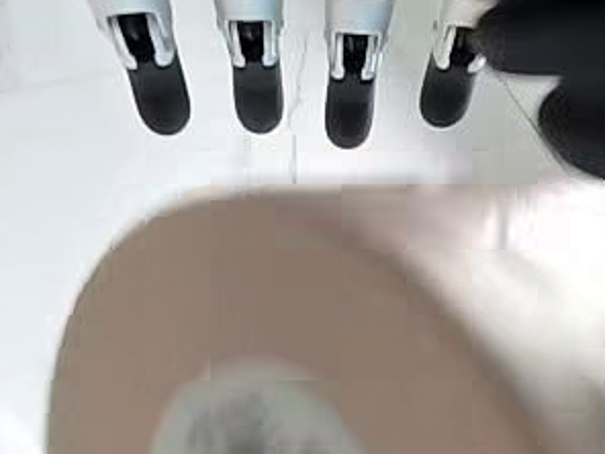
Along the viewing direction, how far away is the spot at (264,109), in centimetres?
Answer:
About 23.2 cm.
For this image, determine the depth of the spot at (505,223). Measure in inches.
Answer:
4.2 in.
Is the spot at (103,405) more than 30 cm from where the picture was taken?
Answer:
Nope.
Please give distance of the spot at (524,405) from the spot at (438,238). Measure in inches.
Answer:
It comes to 1.1 in.
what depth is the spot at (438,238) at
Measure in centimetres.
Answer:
I'd estimate 9.9 cm.
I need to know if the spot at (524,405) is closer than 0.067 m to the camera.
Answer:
Nope.
